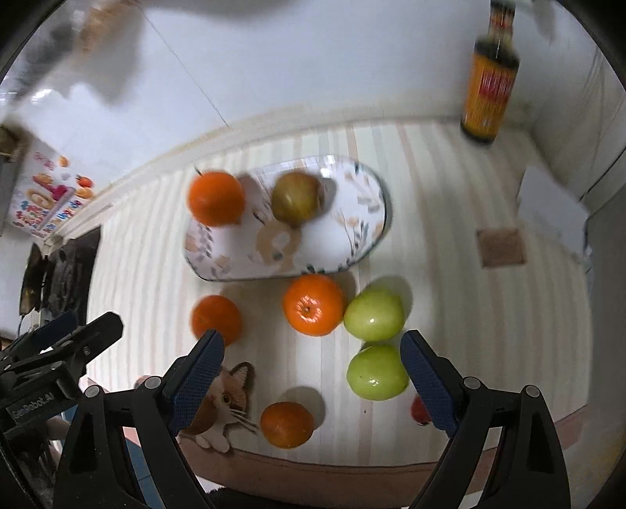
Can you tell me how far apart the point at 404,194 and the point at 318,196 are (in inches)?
4.69

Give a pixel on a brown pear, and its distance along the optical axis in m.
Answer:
[295,196], 0.255 m

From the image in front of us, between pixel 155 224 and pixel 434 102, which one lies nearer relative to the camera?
pixel 434 102

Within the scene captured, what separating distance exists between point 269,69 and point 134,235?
0.42 metres

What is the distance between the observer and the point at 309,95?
0.31 meters

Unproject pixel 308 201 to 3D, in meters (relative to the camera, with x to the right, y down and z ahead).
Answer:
(-0.002, -0.071, 0.258)

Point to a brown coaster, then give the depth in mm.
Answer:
(500, 248), 240 mm

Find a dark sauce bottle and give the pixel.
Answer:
(488,78)

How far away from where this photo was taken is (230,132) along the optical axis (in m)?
0.36

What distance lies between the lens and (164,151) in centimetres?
39.1

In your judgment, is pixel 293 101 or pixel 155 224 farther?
pixel 155 224

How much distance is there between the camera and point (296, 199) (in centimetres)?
25.6

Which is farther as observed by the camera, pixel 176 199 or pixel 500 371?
pixel 176 199

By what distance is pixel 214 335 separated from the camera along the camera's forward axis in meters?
0.10

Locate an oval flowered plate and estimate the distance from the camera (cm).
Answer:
(325, 242), 29.3 cm

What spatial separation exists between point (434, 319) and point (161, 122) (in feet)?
1.72

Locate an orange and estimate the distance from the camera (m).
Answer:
(217, 197), 0.281 m

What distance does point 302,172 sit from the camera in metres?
0.26

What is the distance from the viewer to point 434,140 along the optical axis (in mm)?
305

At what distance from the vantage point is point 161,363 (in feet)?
1.03

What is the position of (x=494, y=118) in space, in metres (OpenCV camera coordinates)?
(0.266, -0.213, 0.224)

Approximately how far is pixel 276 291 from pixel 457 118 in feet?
1.35
